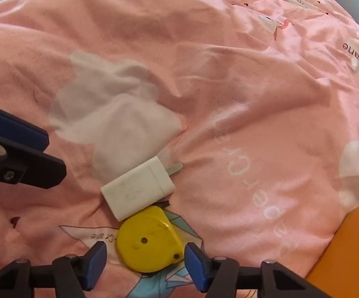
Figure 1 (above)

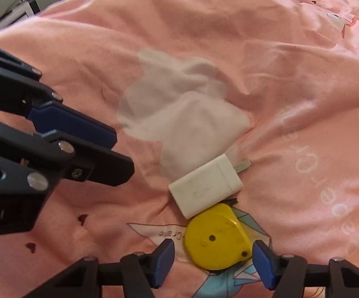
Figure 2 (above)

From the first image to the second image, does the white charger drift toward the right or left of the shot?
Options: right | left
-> right
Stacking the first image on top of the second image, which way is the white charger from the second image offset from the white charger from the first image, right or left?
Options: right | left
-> right
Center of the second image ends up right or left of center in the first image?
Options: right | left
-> left
